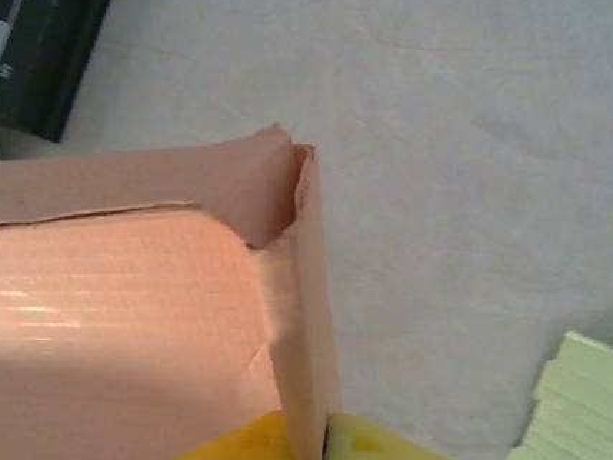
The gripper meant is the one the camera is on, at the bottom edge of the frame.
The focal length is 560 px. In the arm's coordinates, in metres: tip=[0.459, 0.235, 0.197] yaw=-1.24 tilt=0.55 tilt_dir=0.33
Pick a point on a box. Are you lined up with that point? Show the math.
Box: at (66, 319)
Spot straight below the gripper: (310, 342)
Offset right in the picture ≈ -0.058 m
Offset up in the picture ≈ 0.020 m
Picture right, in the arm's axes = (cos(yaw), sin(yaw)) = (cos(-1.24), sin(-1.24)) = (0.325, -0.946)
Picture up, in the arm's axes = (-sin(yaw), cos(yaw)) = (0.946, 0.325)
Move = offset right · picture right + offset up · picture up = -0.058 · (0.325, -0.946) + 0.020 · (0.946, 0.325) = (0.000, 0.061) m
Target = tip + move = (0.459, 0.235) + (0.000, 0.061) = (0.459, 0.296) m
Length of the move = √(0.000² + 0.061²) = 0.061 m
Lined up (within 0.02 m)? 0.061 ≥ 0.02, so no
